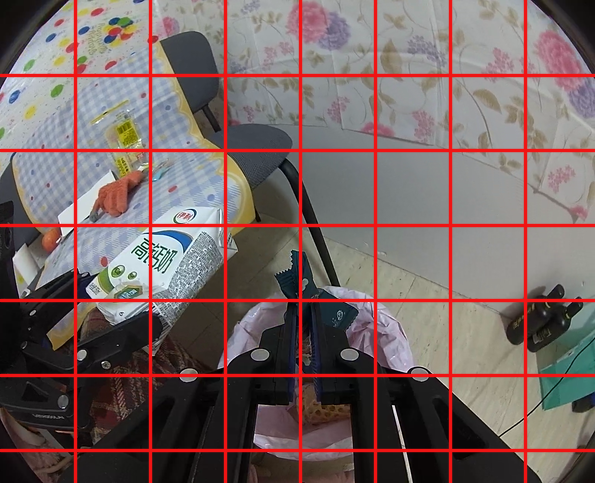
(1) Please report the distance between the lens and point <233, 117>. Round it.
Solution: 65 cm
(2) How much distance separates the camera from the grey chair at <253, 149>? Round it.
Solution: 31 cm
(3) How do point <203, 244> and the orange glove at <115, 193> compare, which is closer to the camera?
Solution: point <203, 244>
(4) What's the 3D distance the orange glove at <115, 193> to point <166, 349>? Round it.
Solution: 28 cm
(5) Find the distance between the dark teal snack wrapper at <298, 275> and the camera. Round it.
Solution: 13 cm
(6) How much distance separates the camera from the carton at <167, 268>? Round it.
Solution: 13 cm
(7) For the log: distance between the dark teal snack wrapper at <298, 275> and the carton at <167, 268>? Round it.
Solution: 8 cm
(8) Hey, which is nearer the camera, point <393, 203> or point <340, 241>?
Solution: point <393, 203>
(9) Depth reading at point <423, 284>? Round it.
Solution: 62 cm
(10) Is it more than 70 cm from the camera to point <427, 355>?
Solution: no
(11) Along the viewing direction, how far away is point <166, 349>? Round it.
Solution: 23 cm
